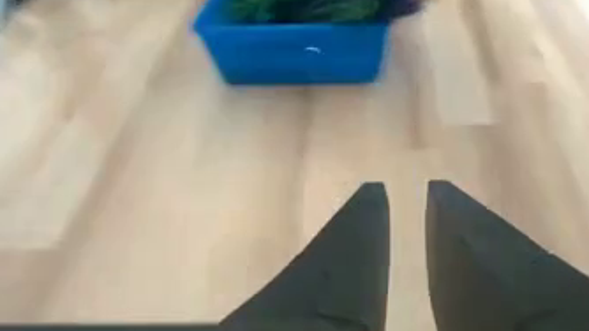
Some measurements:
side offset from the jaws to the blue basket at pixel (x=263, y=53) ... 8.1 cm to the left
